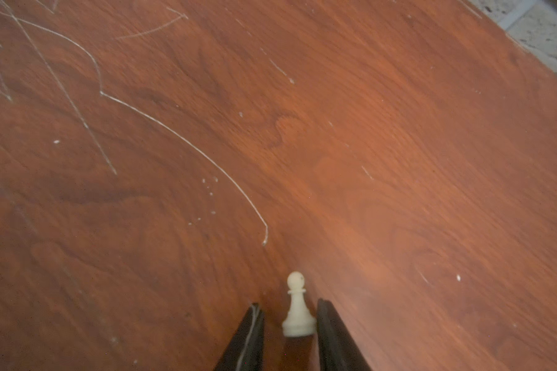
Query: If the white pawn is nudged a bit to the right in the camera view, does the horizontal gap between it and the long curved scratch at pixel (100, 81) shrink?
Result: no
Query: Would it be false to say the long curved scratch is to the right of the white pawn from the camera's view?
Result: yes
